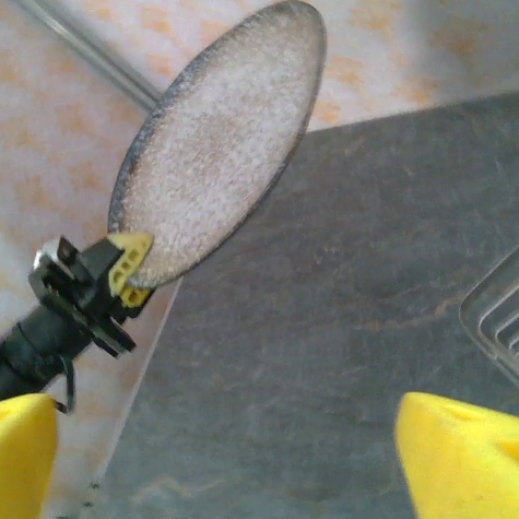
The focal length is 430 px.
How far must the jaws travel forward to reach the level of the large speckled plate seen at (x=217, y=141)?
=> 12.0 in.
